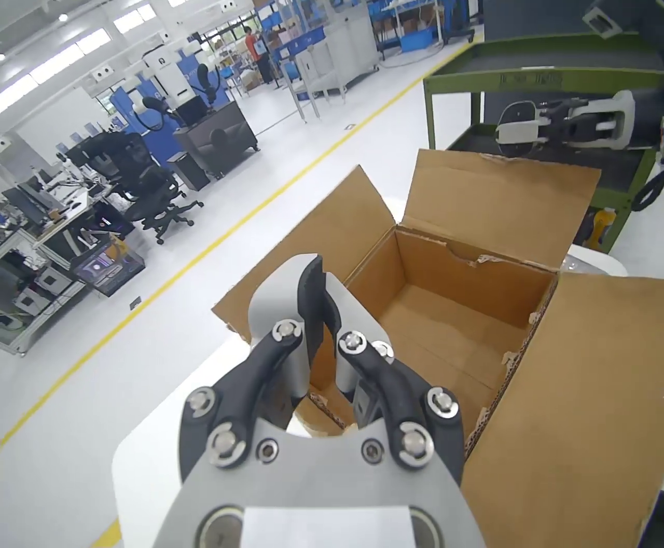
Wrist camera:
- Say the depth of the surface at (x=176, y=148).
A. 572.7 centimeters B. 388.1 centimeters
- B
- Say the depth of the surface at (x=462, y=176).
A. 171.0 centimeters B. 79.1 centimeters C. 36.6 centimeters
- C
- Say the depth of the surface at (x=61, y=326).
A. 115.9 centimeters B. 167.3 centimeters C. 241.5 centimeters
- C
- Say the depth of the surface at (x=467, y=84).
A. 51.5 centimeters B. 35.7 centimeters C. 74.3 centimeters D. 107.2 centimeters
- C
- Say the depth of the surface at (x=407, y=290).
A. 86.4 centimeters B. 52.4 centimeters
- B
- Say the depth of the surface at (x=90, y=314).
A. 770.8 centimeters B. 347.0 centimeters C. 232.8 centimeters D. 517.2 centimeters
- C
